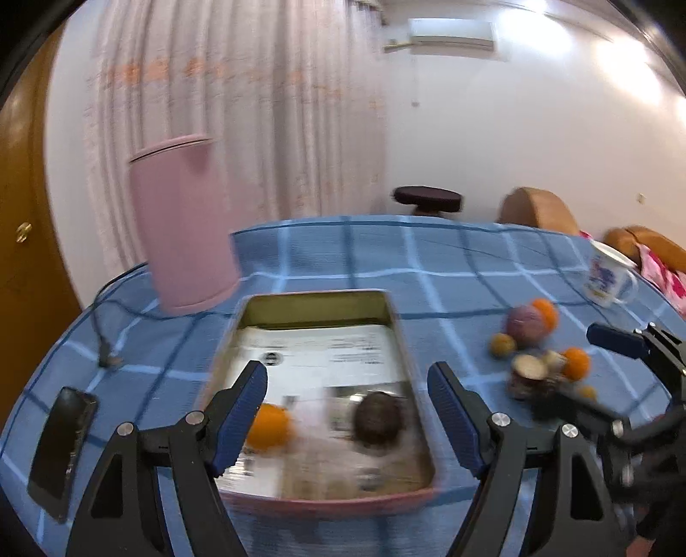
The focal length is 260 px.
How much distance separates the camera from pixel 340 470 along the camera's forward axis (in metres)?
0.151

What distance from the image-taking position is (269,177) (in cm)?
121.1

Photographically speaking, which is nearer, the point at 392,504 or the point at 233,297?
the point at 392,504

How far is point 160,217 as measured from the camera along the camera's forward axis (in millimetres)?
248

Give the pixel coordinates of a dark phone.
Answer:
(61,441)

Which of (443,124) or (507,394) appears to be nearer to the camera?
(507,394)

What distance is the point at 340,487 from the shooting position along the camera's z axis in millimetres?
140

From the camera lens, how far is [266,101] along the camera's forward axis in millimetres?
996

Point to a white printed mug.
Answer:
(608,279)

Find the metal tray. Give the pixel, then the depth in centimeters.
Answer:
(312, 300), 26.8 centimeters

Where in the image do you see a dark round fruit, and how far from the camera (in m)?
(380,418), 0.165 m

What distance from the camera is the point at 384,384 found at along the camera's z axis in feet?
0.714

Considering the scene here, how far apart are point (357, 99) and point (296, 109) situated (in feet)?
3.034

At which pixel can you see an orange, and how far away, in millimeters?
(269, 428), 153 millimeters

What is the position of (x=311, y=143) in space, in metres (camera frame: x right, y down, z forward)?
(-0.198, -0.891, 1.359)

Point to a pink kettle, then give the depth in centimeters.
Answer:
(185, 223), 26.6 centimeters

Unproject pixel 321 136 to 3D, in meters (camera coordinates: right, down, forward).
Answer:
(-0.153, -1.003, 1.439)

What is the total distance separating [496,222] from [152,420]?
271.8 cm

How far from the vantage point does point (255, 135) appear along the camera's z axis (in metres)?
1.006

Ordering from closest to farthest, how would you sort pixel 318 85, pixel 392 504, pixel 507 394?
pixel 392 504, pixel 507 394, pixel 318 85

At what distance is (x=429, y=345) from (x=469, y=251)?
0.244 m

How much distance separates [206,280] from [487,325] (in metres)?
0.358

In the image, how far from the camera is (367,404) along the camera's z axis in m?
0.174
